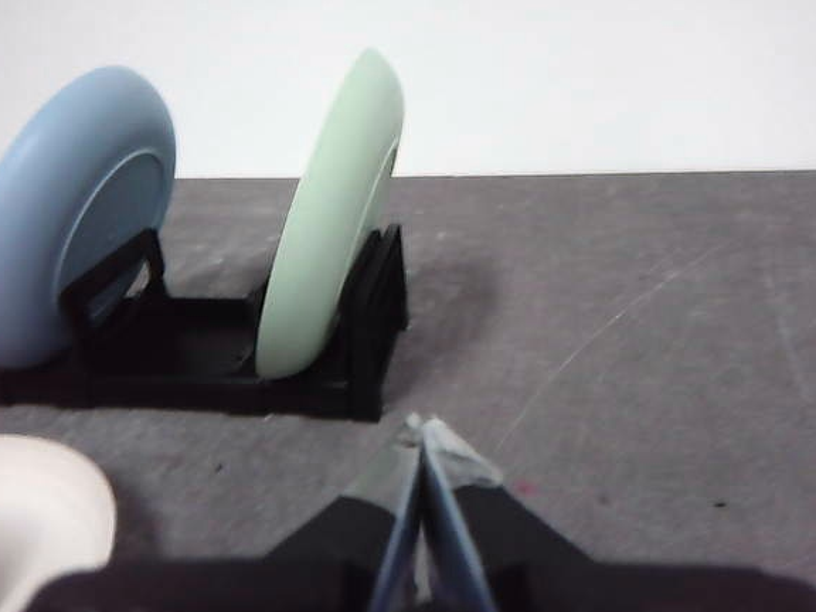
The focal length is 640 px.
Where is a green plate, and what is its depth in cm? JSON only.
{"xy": [332, 218], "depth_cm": 28.6}
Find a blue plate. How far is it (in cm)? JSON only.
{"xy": [72, 210], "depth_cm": 33.1}
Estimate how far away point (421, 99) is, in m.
0.742
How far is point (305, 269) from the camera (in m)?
0.289
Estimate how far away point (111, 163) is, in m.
0.349
